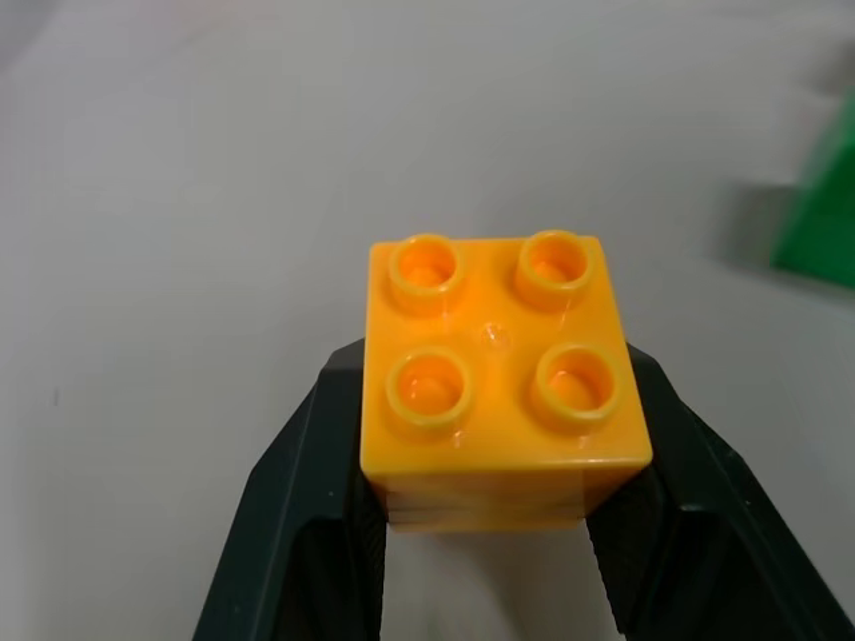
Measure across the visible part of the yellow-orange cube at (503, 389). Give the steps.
Real size ≈ 4.5 cm
Endpoints: (499, 239), (508, 528)
Size in pixels = √((508 − 499)² + (528 − 239)²) = 289 px
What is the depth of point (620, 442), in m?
0.063
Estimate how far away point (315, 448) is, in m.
0.065
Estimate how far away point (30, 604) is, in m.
0.097
